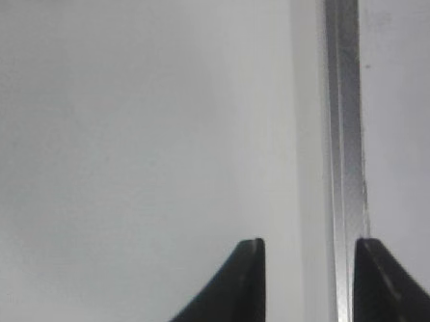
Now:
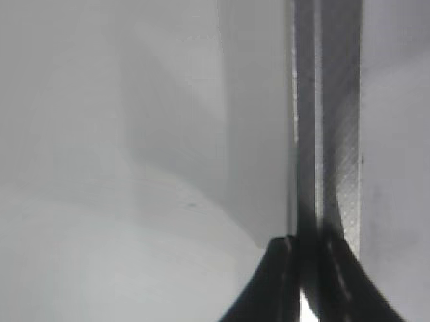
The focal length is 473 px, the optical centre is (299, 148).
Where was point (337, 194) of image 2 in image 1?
[344, 20]
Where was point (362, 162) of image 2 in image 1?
[358, 1]
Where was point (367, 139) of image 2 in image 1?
out of view
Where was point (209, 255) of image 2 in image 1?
[273, 62]
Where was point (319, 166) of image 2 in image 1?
[334, 4]
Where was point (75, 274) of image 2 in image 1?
[200, 72]
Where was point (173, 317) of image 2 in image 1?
[252, 102]
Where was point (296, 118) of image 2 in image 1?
out of view
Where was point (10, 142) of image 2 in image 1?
out of view
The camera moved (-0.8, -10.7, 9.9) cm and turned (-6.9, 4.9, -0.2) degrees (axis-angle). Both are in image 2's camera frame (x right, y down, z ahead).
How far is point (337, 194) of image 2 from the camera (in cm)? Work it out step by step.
In image 1: (344, 20)
Lens distortion: small
With the camera's turn undone = (344, 20) rotated by (6.9, -4.9, 0.2) degrees = (305, -43)
Shift in y = -43 - 194 = -237 px
Pixels from centre = -43 - 148 = -191 px
Depth = (focal length * move down - pixels from centre * move ahead) / shift = (473 * (-10.7) - (-191) * 9.9) / (-237) = (-5061.1 - (-1890.9)) / (-237) = -3170.2 / (-237) = 13.4 cm
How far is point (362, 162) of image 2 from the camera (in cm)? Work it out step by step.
In image 1: (358, 1)
Lens distortion: small
With the camera's turn undone = (358, 1) rotated by (6.9, -4.9, 0.2) degrees = (320, -63)
Shift in y = -63 - 162 = -225 px
Pixels from centre = -63 - 148 = -211 px
Depth = (focal length * move down - pixels from centre * move ahead) / shift = (473 * (-10.7) - (-211) * 9.9) / (-225) = (-5061.1 - (-2088.9)) / (-225) = -2972.2 / (-225) = 13.2 cm
